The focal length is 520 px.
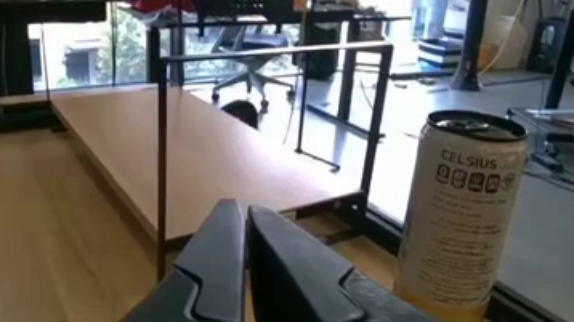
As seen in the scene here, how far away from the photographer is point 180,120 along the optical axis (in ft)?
2.058

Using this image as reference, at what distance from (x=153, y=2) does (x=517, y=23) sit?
4.208m

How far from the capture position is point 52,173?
0.560 metres

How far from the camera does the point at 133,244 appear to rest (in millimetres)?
447

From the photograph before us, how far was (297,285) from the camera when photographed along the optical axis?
0.232 feet

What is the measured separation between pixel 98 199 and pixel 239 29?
261.4cm

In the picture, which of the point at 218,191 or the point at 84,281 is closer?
the point at 84,281

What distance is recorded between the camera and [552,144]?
3446 mm

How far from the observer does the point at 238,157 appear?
538 mm

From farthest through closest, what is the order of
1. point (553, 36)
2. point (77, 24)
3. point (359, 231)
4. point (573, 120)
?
1. point (553, 36)
2. point (573, 120)
3. point (77, 24)
4. point (359, 231)

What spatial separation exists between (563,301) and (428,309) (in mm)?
1898

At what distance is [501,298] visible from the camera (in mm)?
411

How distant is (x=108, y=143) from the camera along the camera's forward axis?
1.773ft

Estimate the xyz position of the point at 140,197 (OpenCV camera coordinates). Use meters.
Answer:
(-0.126, 0.032, 0.434)

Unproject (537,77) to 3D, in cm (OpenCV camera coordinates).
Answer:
(240.6, -82.2, 543.9)

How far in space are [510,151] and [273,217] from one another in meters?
0.239

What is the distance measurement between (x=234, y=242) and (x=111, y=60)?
3574 mm

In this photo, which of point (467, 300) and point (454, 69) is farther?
point (454, 69)

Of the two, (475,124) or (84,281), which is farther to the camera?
(84,281)

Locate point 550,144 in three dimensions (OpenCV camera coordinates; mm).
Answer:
(1583, -104, 3438)

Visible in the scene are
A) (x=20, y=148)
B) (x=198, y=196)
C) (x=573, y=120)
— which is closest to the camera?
(x=198, y=196)

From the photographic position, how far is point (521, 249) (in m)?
2.317

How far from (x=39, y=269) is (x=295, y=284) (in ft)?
1.274
